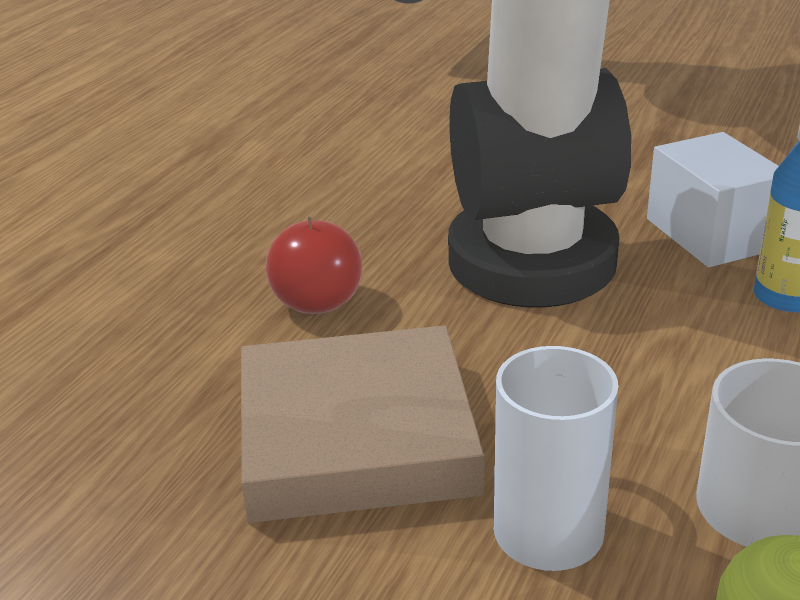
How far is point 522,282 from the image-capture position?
2.787 feet

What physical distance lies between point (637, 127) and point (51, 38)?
0.816 meters

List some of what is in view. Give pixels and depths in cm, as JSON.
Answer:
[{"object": "mug", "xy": [553, 455], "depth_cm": 58.2}]

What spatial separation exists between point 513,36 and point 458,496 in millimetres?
326

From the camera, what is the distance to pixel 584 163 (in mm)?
816

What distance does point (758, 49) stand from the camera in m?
1.332

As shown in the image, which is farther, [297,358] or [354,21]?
[354,21]

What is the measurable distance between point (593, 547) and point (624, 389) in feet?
0.551

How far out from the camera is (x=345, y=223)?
99.5cm

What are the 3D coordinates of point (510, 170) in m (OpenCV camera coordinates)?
(0.084, -0.098, 0.808)

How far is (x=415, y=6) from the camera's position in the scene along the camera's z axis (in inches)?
59.98

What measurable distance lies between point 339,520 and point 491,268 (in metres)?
0.271

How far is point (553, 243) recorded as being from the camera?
0.865 metres

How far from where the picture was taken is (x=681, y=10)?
146.7cm

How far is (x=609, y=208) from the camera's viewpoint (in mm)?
1001

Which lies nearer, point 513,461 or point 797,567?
point 797,567

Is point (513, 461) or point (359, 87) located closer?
point (513, 461)

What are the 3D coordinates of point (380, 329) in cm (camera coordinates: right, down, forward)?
(-1.5, 2.3, 84.7)
